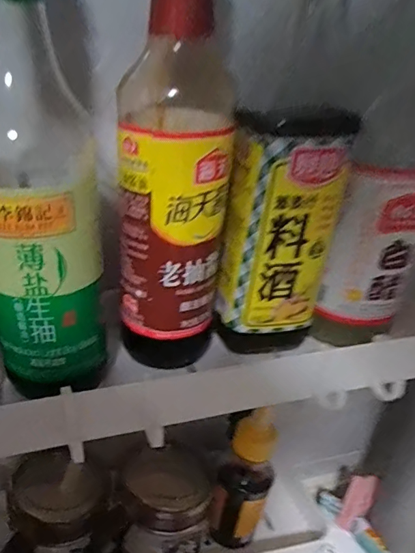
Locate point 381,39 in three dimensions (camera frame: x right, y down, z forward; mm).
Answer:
(89, -124, 288)

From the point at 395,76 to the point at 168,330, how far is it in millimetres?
188

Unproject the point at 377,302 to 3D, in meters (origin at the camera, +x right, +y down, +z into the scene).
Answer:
(0.108, 0.019, 0.322)

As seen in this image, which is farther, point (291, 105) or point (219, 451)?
point (219, 451)

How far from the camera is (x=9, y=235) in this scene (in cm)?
20.7

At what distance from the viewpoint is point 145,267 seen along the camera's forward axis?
0.267 m

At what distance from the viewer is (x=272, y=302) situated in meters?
0.303

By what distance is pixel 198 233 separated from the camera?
0.864 ft

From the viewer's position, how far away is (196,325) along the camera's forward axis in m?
0.290

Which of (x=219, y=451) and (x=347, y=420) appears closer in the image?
(x=219, y=451)

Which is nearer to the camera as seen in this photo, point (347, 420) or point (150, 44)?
point (150, 44)

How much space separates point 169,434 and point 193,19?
287mm

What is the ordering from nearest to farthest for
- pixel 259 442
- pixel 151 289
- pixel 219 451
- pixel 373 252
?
pixel 151 289
pixel 373 252
pixel 259 442
pixel 219 451

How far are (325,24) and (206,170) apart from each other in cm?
10.0

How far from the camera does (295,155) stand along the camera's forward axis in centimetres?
26.2

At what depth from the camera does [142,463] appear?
364 millimetres

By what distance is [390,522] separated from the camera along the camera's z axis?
1.398ft

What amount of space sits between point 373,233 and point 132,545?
0.280m

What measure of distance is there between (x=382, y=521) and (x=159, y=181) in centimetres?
38.6

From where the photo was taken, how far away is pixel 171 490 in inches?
14.67

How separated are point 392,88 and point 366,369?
0.162 meters

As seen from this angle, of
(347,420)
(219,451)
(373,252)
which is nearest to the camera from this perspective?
(373,252)

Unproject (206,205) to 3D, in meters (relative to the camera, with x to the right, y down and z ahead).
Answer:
(-0.002, -0.037, 0.256)
